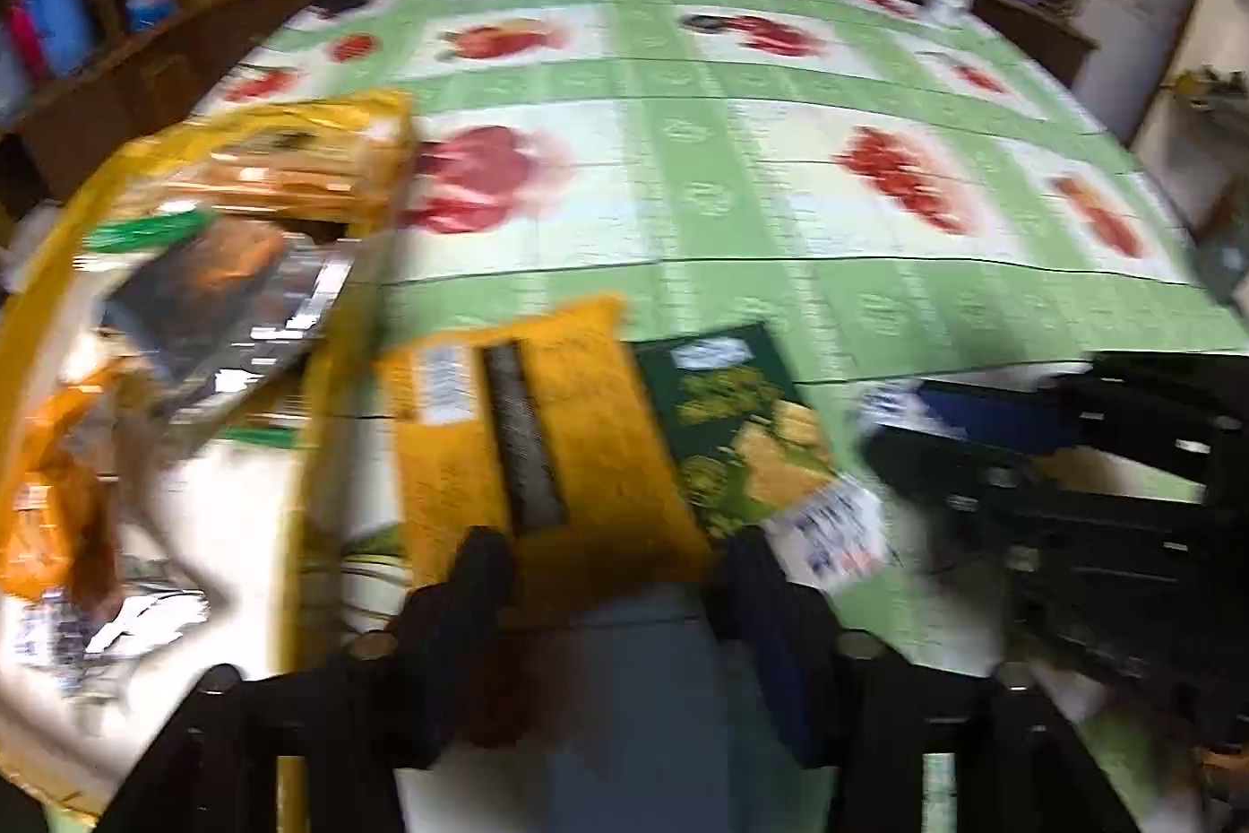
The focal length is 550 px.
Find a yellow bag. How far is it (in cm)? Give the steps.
Position in the image: (524, 428)
Edge pixels: (401, 501), (659, 431)
Apparent size = sqrt((659 - 401)^2 + (501 - 431)^2) = 267 px
Physical size ≈ 7.8 cm
Distance = focal length * physical size / apparent size = 550 * 7.8 / 267 = 16.1 cm
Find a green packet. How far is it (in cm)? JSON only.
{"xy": [748, 448], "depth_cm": 16.0}
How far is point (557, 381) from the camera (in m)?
0.172
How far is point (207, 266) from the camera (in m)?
0.128
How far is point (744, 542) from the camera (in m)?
0.115
